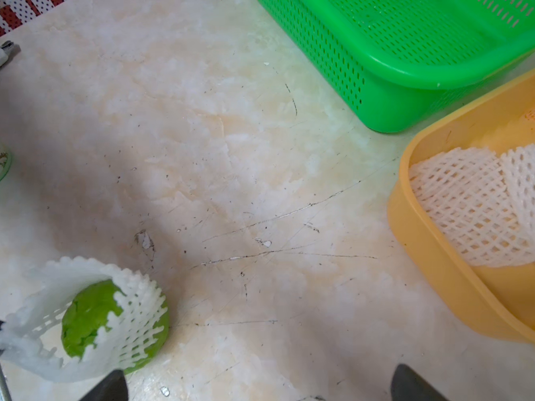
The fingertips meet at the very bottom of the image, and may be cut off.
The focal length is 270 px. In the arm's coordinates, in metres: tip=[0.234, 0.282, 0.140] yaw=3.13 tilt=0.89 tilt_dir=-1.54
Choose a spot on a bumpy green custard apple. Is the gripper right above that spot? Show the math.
Bumpy green custard apple: pixel (85, 317)
Going straight down, the gripper lands at: (265, 376)
Gap right in the image: about -0.118 m
Gap up in the image: about 0.034 m
Image right, in the arm's axes = (cos(yaw), sin(yaw)) = (cos(3.13), sin(3.13)) = (-1.000, 0.012)
Image up, in the arm's axes = (-sin(yaw), cos(yaw)) = (-0.012, -1.000)
Move = gap right * image right + gap up * image up = -0.118 * (-1.000, 0.012) + 0.034 * (-0.012, -1.000) = (0.118, -0.035) m
Target = tip + move = (0.234, 0.282) + (0.118, -0.035) = (0.352, 0.247) m
Distance to move = sqrt(0.118^2 + (-0.035)^2) = 0.123 m
Lined up (within 0.02 m)? 0.123 >= 0.02, so no
